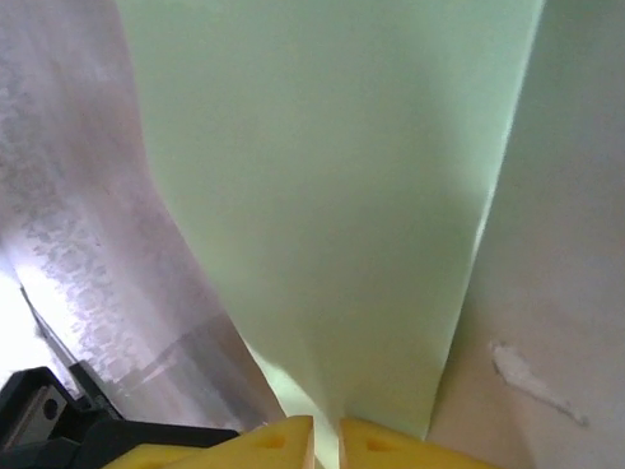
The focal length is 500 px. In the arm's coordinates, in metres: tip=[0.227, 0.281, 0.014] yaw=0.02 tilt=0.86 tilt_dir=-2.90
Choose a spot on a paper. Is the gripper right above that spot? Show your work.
Paper: pixel (330, 86)
Going straight down, the gripper lands at: (356, 421)
Offset right in the picture: about -0.008 m
Offset up in the picture: about 0.063 m
Picture right, in the arm's axes = (cos(yaw), sin(yaw)) = (cos(0.02), sin(0.02)) = (1.000, 0.020)
Picture up, in the arm's axes = (-sin(yaw), cos(yaw)) = (-0.020, 1.000)
Move = offset right * picture right + offset up * picture up = -0.008 * (1.000, 0.020) + 0.063 * (-0.020, 1.000) = (-0.009, 0.063) m
Goal = tip + move = (0.227, 0.281) + (-0.009, 0.063) = (0.218, 0.344) m
Distance to move = sqrt((-0.009)^2 + 0.063^2) = 0.064 m
Lined up (within 0.02 m)? 0.064 >= 0.02, so no
